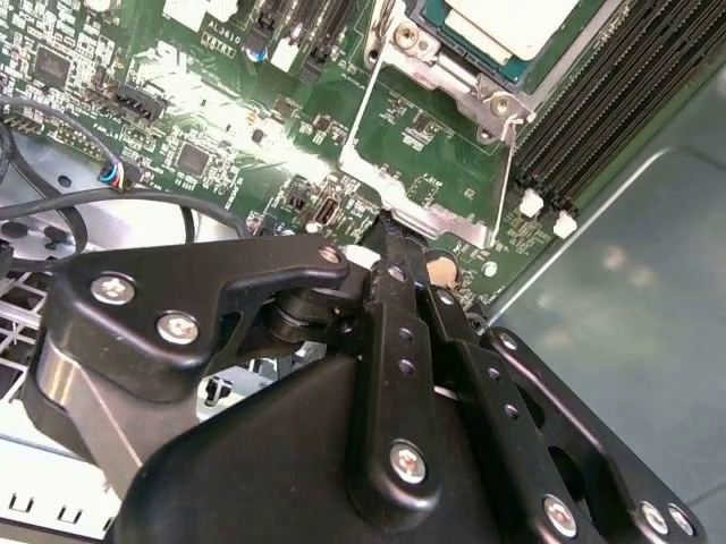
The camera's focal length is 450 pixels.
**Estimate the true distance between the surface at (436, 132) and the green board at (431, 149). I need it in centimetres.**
0.7

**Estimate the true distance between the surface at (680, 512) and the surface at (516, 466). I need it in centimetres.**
4.2

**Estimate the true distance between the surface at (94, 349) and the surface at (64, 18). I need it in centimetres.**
15.4

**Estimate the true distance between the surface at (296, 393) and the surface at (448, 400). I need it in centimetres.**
3.4

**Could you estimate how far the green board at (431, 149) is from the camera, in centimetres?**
19.1

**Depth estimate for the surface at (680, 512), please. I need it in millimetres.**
85

